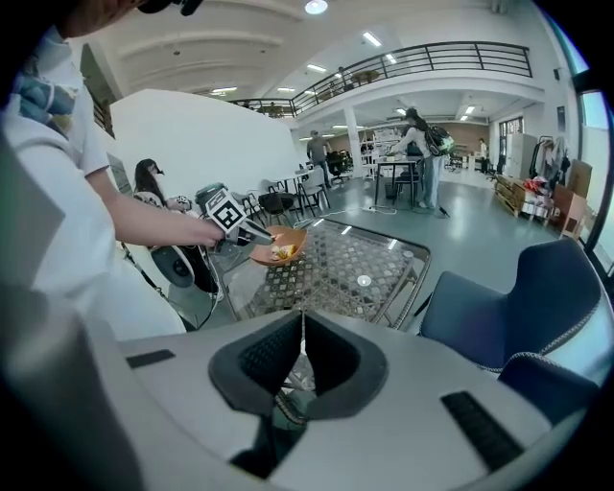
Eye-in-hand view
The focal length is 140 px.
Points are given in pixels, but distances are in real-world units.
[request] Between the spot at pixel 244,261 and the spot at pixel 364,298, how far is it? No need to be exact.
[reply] 55 cm.
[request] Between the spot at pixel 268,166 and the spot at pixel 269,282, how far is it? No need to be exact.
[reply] 349 cm.
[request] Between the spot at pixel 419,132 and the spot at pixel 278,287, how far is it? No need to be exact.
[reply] 247 cm.
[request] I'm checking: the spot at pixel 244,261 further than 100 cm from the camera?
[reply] No.
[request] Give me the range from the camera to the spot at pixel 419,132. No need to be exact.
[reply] 137 cm.
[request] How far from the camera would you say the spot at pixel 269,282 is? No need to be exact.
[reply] 51 cm.
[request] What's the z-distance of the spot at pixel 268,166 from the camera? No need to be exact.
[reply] 326 cm.
